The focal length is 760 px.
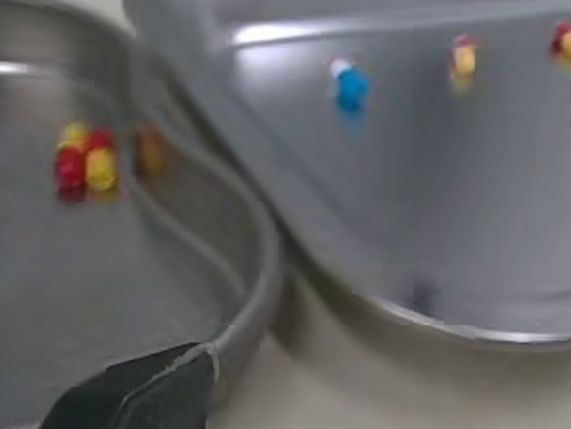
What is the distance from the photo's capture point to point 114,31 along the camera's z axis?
0.227 meters

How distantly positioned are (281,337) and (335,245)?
0.079 feet

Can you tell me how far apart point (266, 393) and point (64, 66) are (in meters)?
0.124

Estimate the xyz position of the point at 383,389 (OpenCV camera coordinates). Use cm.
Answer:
(1.9, 3.5, 14.8)

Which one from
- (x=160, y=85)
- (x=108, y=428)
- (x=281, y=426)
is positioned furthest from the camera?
(x=160, y=85)

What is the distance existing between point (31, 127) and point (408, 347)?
11.6 centimetres

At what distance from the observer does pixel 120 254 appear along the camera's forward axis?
174mm

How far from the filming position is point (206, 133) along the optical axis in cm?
19.7

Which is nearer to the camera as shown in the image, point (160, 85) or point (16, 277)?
point (16, 277)

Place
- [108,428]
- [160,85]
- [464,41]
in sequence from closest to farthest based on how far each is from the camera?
[108,428] < [160,85] < [464,41]

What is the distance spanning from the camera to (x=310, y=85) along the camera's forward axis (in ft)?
0.841

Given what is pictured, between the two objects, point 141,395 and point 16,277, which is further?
point 16,277

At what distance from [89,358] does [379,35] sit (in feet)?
0.599

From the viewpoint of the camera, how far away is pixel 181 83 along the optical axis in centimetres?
20.5

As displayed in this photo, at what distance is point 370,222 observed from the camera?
20.0cm

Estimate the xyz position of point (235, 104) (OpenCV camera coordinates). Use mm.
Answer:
(-11, -27, 197)

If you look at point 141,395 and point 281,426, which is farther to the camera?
point 281,426

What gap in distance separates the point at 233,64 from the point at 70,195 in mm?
92

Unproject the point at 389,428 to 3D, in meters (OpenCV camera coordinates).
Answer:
(0.020, 0.040, 0.140)

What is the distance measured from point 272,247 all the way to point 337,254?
1.6 cm

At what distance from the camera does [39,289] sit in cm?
16.7

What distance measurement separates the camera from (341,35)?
0.936ft

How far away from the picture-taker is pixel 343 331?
162 millimetres
